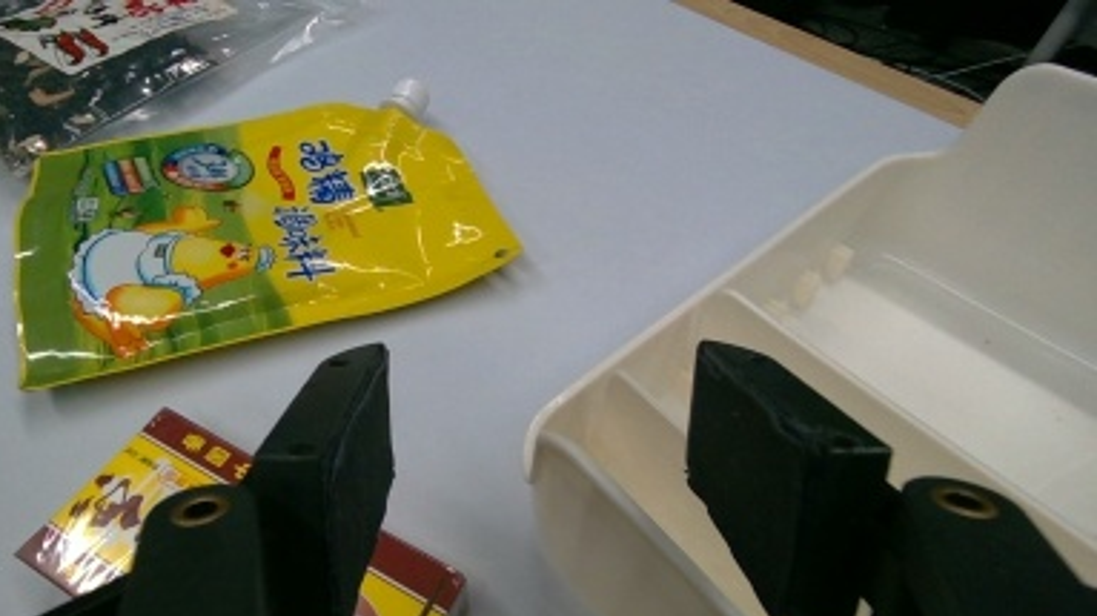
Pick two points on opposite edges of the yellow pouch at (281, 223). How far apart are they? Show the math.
Physical span ≈ 20.2 cm
Edge pixels: (16, 277), (480, 184)
Span in the image = √((480 − 16)² + (277 − 184)²) = 473 px
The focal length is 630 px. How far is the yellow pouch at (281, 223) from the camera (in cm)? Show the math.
Distance = focal length × physical span ÷ span in the image = 630 × 20.2 ÷ 473 = 26.9 cm
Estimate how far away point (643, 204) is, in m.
0.312
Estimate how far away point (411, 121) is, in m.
0.328
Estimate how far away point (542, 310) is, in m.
0.269
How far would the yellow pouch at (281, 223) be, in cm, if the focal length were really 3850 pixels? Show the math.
Distance = focal length × physical span ÷ span in the image = 3850 × 20.2 ÷ 473 = 164.4 cm
